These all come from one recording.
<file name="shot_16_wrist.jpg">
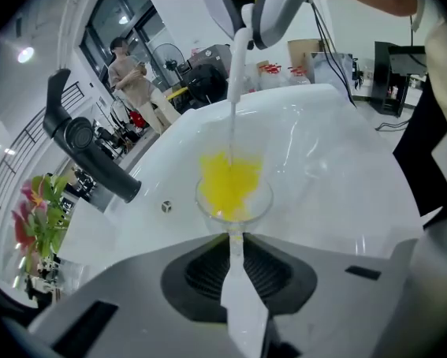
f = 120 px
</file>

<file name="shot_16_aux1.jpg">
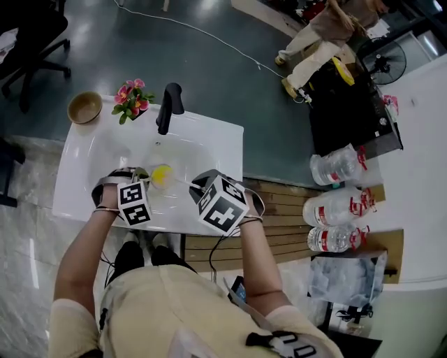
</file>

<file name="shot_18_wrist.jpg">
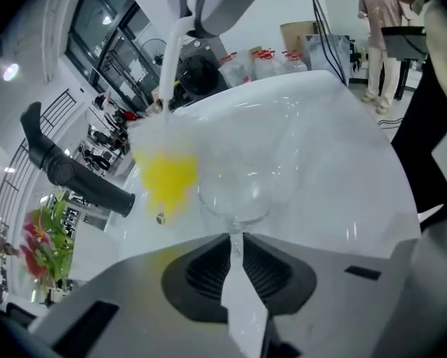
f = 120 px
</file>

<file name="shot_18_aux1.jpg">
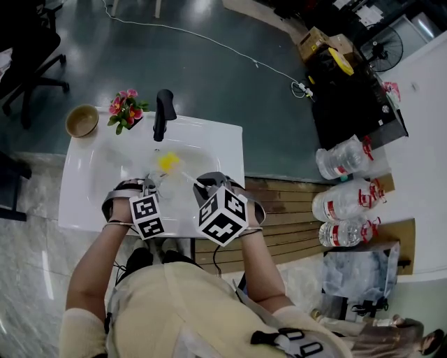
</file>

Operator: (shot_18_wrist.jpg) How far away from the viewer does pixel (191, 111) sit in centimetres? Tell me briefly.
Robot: Approximately 27.6 cm.
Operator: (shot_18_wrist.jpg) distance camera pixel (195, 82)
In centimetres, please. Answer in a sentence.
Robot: It's about 124.9 cm away.
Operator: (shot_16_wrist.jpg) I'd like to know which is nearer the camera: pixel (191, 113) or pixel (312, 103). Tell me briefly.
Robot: Pixel (312, 103).
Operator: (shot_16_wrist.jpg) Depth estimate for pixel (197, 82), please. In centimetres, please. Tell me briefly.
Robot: Around 128.7 cm.
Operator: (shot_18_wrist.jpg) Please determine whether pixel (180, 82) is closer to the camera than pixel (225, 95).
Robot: No
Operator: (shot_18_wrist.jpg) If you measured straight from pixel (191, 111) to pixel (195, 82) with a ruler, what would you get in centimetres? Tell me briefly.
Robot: About 146.1 cm, straight-line.
